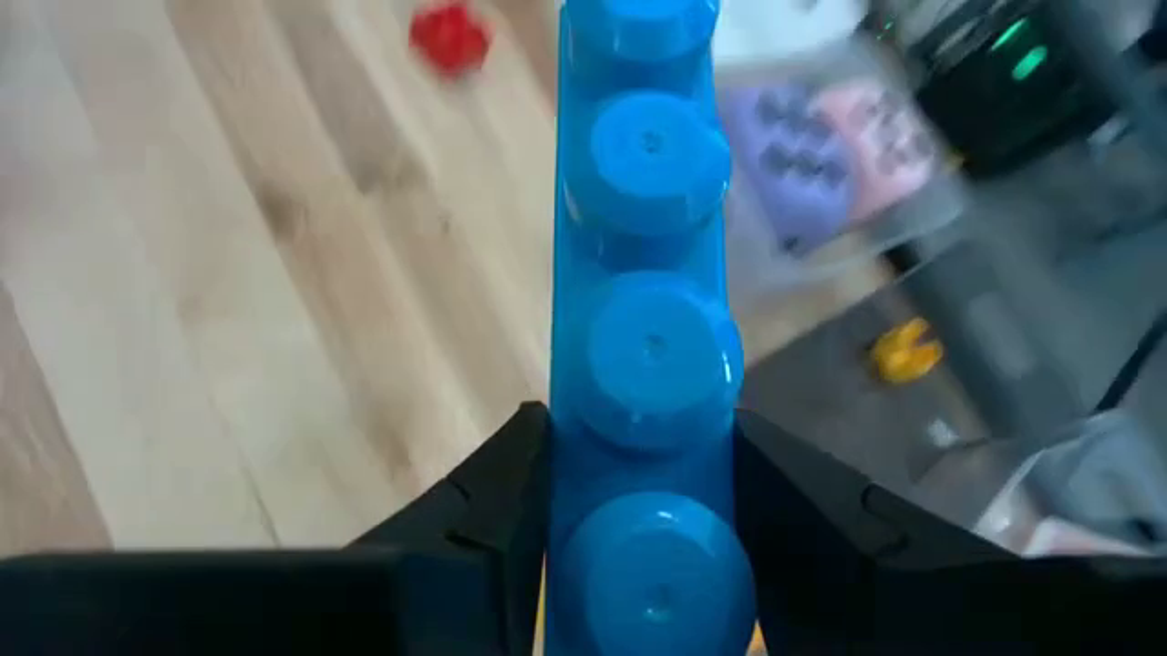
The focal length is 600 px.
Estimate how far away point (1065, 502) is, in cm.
40.3
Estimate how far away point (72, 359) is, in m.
0.21
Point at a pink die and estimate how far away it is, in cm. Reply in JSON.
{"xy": [872, 117], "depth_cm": 36.2}
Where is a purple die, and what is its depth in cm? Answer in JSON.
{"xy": [792, 155], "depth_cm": 30.7}
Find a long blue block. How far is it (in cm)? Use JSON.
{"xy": [650, 582], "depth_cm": 7.2}
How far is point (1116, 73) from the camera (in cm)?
213.2
